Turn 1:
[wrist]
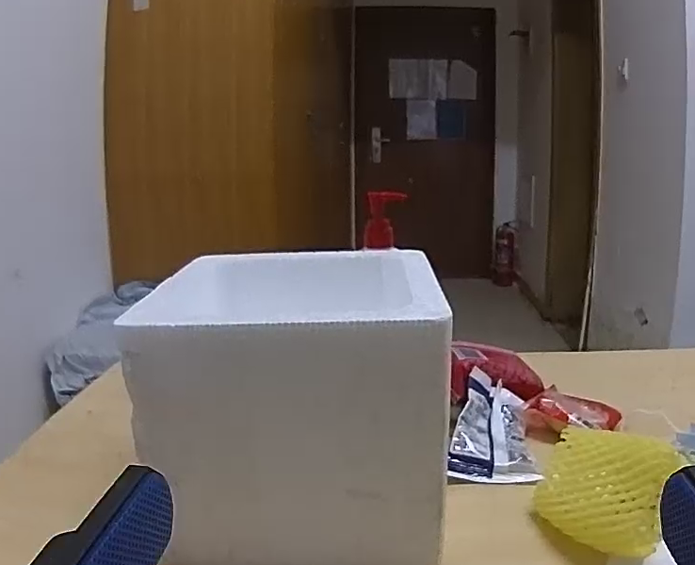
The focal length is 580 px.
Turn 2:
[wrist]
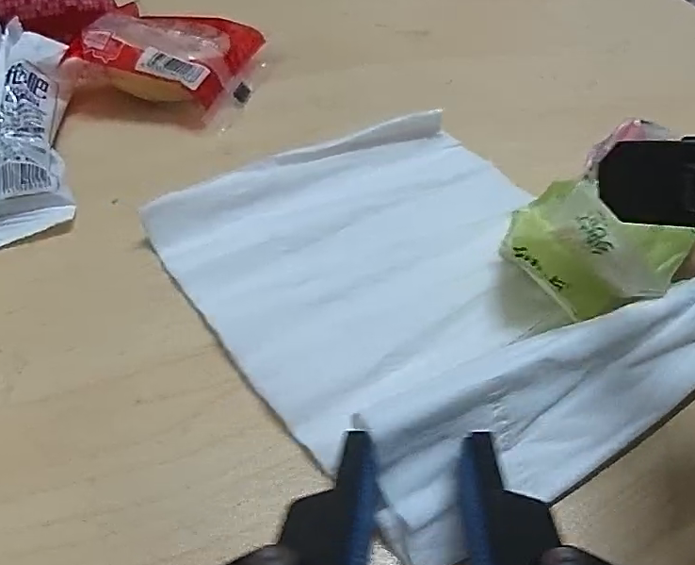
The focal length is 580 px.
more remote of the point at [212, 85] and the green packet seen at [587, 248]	The point at [212, 85].
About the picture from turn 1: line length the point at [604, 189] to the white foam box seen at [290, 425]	231 cm.
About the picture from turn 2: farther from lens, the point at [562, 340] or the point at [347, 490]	The point at [562, 340].
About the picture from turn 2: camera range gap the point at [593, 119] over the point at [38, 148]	5 cm.
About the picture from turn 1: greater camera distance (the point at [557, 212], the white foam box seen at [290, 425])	The point at [557, 212].
